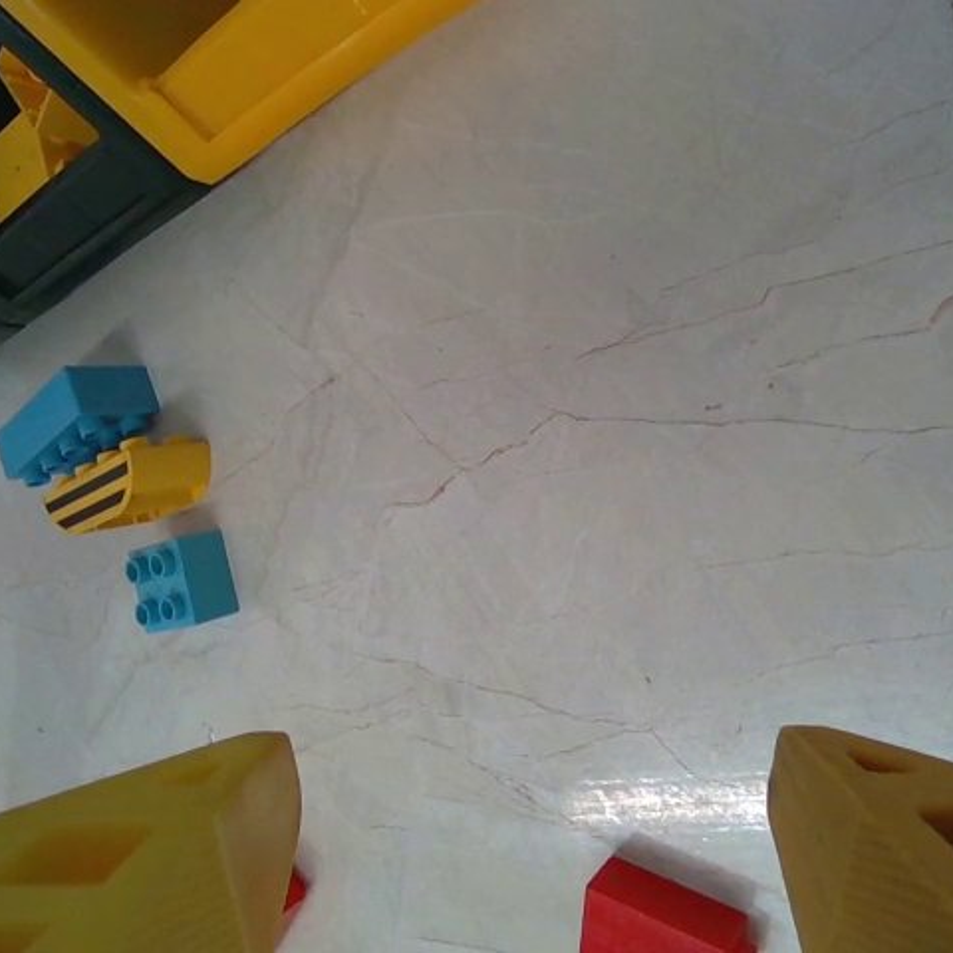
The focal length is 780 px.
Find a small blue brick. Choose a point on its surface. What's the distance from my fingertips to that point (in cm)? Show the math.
Where the fingertips would meet: at (531, 773), depth ≈ 9.3 cm
Small blue brick: at (181, 578), depth ≈ 27.3 cm
Forward = object depth - fingertip depth = 27.3 - 9.3 = 18.0 cm
Right of the fingertips ≈ -12.0 cm
Down from the fingertips ≈ 0.0 cm
Distance = √(forward² + right² + down²) = √(18.0² + (-12.0)² + 0.0²) = 21.6 cm
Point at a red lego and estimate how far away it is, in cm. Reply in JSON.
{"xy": [664, 914], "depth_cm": 19.4}
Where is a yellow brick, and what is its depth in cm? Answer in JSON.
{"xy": [28, 130], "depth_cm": 26.4}
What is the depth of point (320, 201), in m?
0.244
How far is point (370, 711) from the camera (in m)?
0.258
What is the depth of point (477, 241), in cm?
21.5
